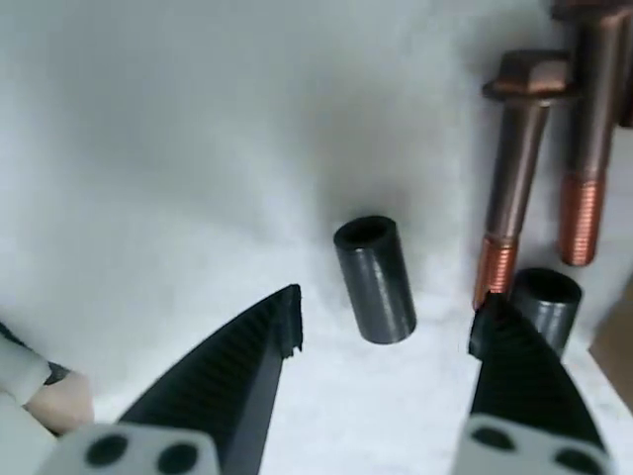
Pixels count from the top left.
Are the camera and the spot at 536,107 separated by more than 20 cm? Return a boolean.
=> false
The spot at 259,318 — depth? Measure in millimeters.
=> Around 113 mm.
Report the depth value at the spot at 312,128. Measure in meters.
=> The spot at 312,128 sits about 0.125 m away.
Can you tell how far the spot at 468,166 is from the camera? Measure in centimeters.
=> 13.2 cm or so.
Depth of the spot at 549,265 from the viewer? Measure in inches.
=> Maybe 5.9 in.
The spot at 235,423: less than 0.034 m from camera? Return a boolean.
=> false
